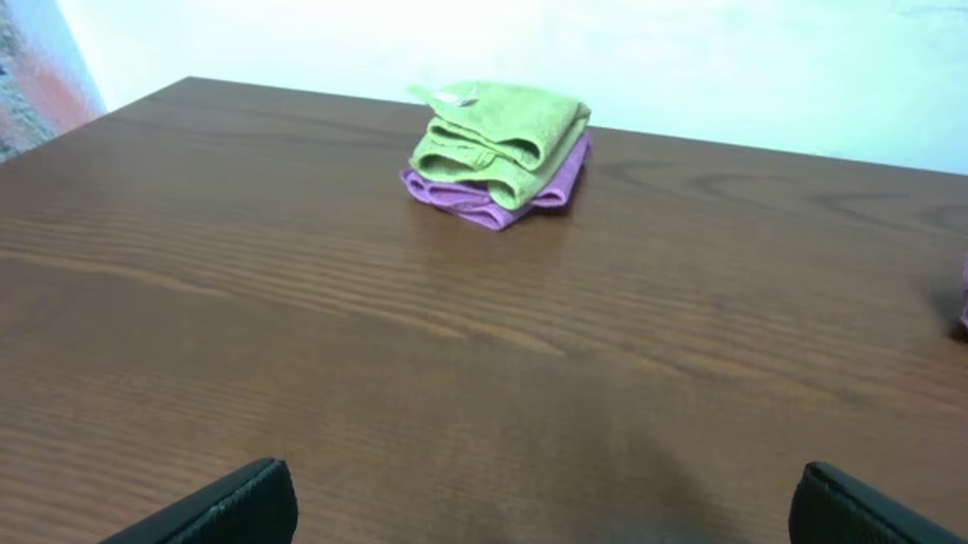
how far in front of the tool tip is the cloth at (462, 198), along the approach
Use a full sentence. The along-axis distance from the fingertips to the cloth at (462, 198) works out to 348 mm.
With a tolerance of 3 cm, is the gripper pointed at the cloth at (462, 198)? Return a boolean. false
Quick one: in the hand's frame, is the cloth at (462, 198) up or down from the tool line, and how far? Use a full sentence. The up/down offset of the cloth at (462, 198) from the tool axis, in the gripper frame, is 46 mm down.
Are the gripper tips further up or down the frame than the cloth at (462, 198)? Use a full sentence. In the frame, the gripper tips appear further down.
